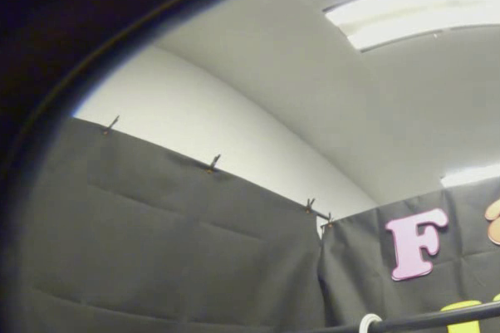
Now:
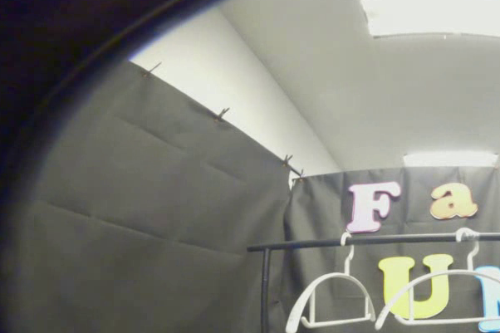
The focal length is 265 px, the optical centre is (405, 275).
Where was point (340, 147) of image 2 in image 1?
[367, 179]
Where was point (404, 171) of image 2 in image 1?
[446, 193]
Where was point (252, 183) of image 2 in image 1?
[271, 239]
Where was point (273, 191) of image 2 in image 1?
[300, 243]
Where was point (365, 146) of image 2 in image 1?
[397, 176]
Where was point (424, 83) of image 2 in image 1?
[434, 94]
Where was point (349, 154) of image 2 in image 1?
[378, 185]
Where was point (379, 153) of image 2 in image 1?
[411, 178]
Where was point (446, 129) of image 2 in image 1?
[475, 141]
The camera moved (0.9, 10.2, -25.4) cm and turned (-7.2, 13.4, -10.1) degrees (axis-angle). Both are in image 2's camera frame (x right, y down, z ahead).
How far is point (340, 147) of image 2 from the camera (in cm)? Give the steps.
In image 1: (367, 179)
Lens distortion: too large to triangulate
Estimated depth: about 287.3 cm
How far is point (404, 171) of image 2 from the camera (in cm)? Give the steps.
In image 1: (446, 193)
Lens distortion: too large to triangulate
Estimated depth: about 142.9 cm
